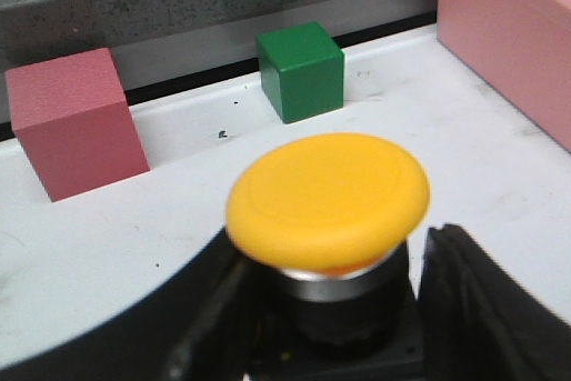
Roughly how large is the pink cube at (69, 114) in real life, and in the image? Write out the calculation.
Physical span ≈ 8.3 cm
Edges: (51, 60), (94, 188)
Apparent span = √((94 − 51)² + (188 − 60)²) = 135 px
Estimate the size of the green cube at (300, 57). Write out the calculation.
Physical span ≈ 6.5 cm
Edges: (293, 27), (313, 115)
Apparent span = √((313 − 293)² + (115 − 27)²) = 90 px
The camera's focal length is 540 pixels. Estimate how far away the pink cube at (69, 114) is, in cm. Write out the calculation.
Distance = focal length × physical span / apparent span = 540 × 8.3 / 135 = 33.2 cm
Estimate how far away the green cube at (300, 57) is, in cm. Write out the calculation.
Distance = focal length × physical span / apparent span = 540 × 6.5 / 90 = 39.0 cm
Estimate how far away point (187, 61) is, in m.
0.406
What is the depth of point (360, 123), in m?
0.398
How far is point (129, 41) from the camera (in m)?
0.374
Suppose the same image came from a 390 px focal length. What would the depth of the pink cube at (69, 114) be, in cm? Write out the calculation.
Distance = focal length × physical span / apparent span = 390 × 8.3 / 135 = 24.0 cm
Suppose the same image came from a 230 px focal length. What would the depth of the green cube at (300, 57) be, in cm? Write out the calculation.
Distance = focal length × physical span / apparent span = 230 × 6.5 / 90 = 16.6 cm
